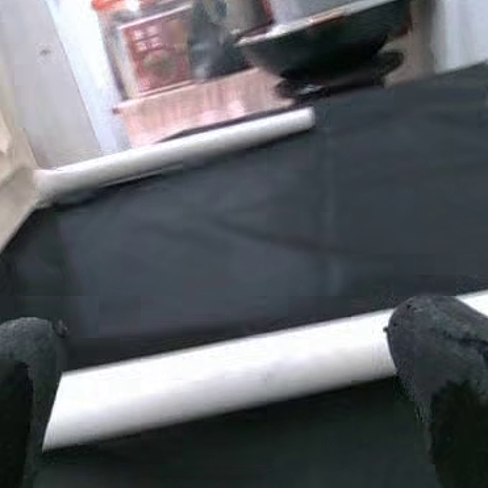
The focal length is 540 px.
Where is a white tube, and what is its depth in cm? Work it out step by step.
Pixel: (161, 157)
Edge pixels: (38, 188), (313, 123)
Span in the image = sqrt((313 - 38)**2 + (188 - 123)**2) = 283 px
Physical span ~ 35.8 cm
Depth = focal length * physical span / span in the image = 540 * 35.8 / 283 = 68.3 cm
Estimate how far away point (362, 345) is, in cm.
23.3
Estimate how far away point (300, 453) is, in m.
0.23
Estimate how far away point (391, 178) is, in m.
0.46
